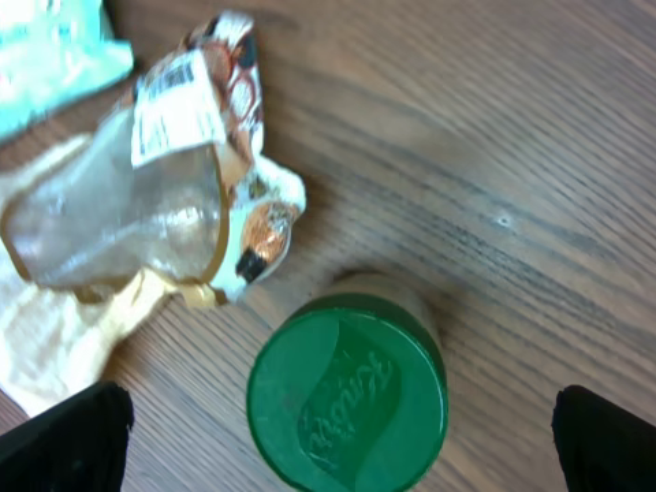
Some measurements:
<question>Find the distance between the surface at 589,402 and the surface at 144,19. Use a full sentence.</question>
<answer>A string stretched from the surface at 589,402 to the surface at 144,19 would measure 0.260 m.</answer>
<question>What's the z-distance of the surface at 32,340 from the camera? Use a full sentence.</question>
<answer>The surface at 32,340 lies at roughly 0.209 m from the camera.</answer>
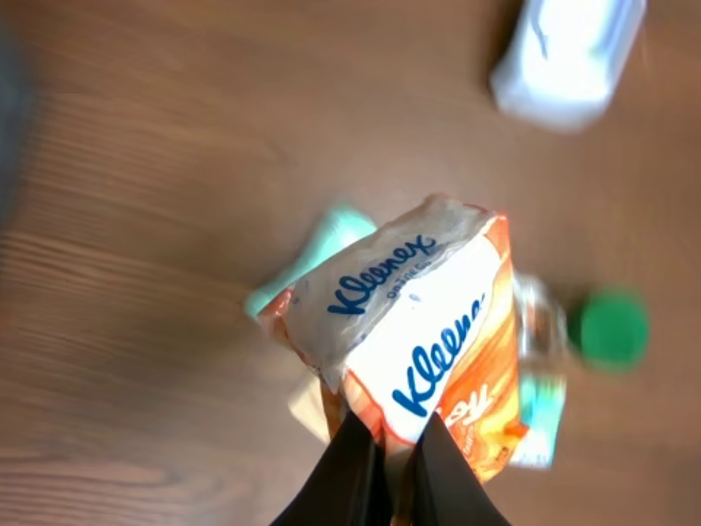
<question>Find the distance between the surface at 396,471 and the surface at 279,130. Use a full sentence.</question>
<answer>A string stretched from the surface at 396,471 to the surface at 279,130 would measure 0.374 m.</answer>
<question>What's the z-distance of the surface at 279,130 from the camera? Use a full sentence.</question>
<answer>The surface at 279,130 lies at roughly 0.414 m from the camera.</answer>
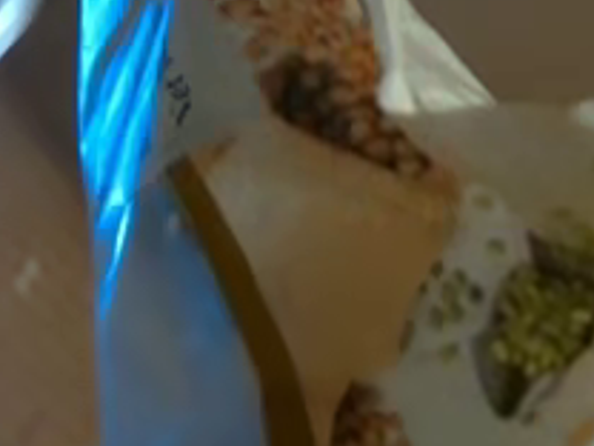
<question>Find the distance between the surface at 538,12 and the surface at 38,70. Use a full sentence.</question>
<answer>A string stretched from the surface at 538,12 to the surface at 38,70 would measure 0.160 m.</answer>
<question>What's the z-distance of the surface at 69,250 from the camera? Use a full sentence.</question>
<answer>The surface at 69,250 lies at roughly 0.306 m from the camera.</answer>
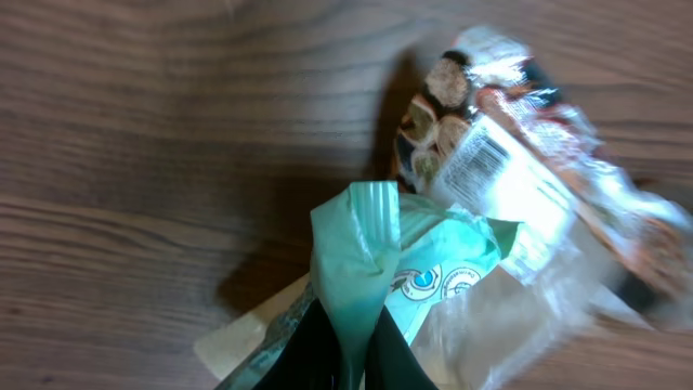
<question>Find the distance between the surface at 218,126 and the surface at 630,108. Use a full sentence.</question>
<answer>A string stretched from the surface at 218,126 to the surface at 630,108 would measure 0.220 m.</answer>
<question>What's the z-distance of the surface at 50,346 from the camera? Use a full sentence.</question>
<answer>The surface at 50,346 lies at roughly 0.189 m from the camera.</answer>
